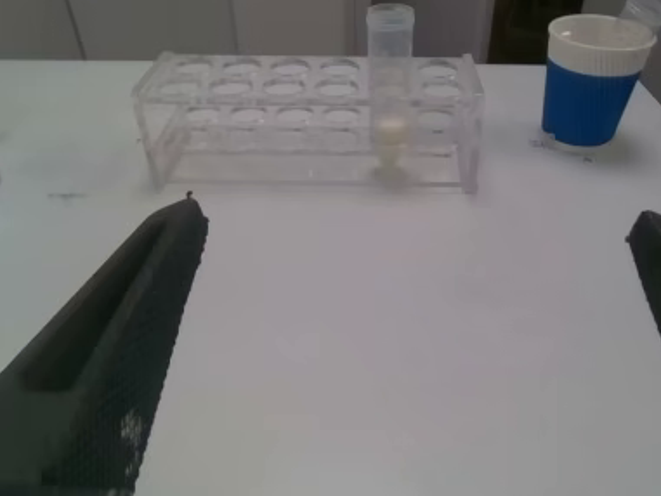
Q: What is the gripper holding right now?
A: The gripper isn't holding anything; its fingers are open and apart.
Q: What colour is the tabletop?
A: White.
Q: How much distance separates the camera from the rack seen at 306,113?
A: Roughly 0.393m.
Q: Distance, the surface at 292,463 to the rack seen at 306,113?
A: Roughly 0.236m.
Q: From where this photo was taken, how far away is the surface at 233,278?
A: Roughly 0.347m.
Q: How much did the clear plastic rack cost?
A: Can't tell from the photo.
